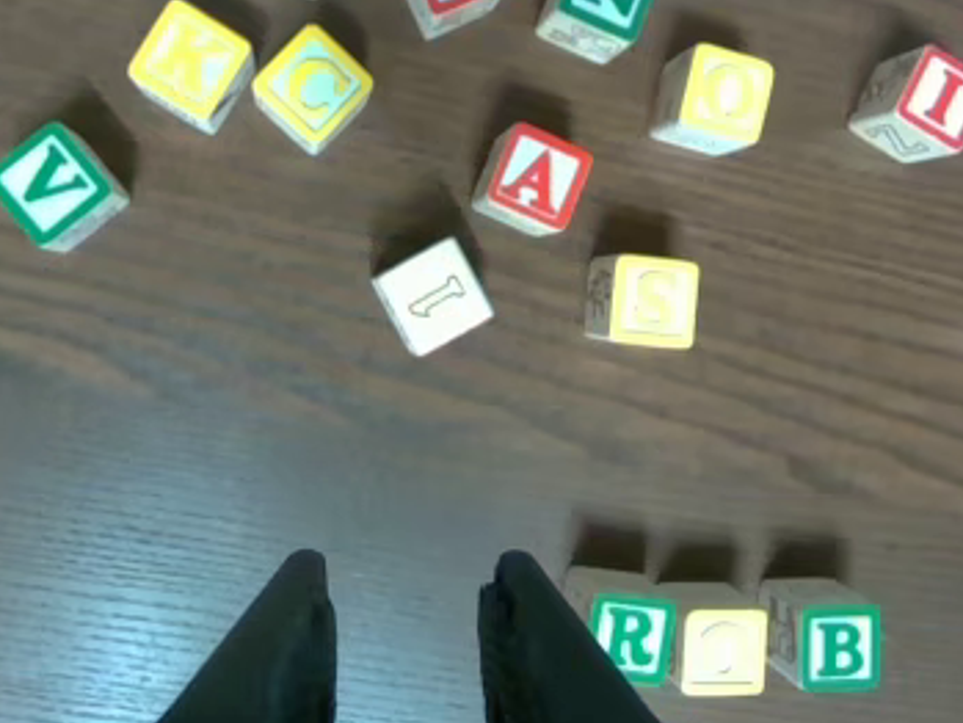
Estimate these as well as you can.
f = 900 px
Query: From the camera's view, which way should the pale block @ (429, 288) be slid if it is meant to get closer to the green cube @ (53, 186) sideways: right or left?
A: right
B: left
Result: B
Query: To centre the green cube @ (53, 186) in view, should the wrist camera pan left or right?
A: right
B: left
Result: B
